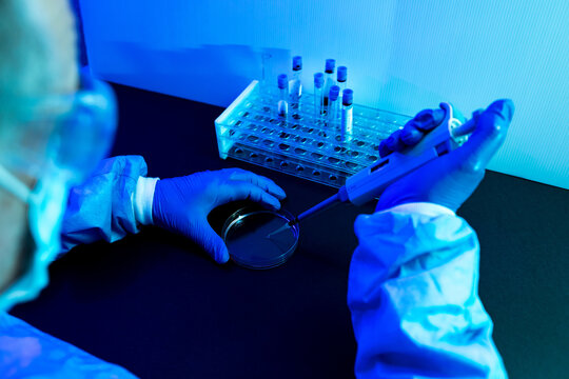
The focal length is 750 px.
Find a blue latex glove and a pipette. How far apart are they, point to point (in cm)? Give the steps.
Blue latex glove: pixel (451, 165), depth ≈ 77.8 cm
Pipette: pixel (395, 165), depth ≈ 83.5 cm
Gap in the image plane ≈ 5.0 cm
Depth gap = 83.5 - 77.8 = 5.7 cm
Distance = √(gap in the image plane² + depth gap²) = √(5.0² + 5.7²) = 7.6 cm
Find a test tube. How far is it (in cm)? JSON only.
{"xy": [347, 114], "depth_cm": 98.3}
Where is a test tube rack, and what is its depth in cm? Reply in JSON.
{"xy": [301, 137], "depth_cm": 100.5}
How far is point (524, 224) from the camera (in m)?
0.937
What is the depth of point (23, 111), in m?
0.545
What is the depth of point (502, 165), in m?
1.013
